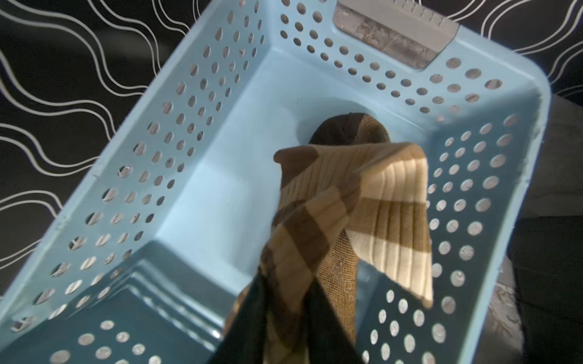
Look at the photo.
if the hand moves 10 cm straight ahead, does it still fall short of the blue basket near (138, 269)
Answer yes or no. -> No
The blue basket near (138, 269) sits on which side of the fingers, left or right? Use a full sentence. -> Relative to the gripper, the blue basket near (138, 269) is on the left.
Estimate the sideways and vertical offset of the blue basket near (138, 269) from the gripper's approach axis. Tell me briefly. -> Go 13.0 cm to the left and 6.3 cm down.
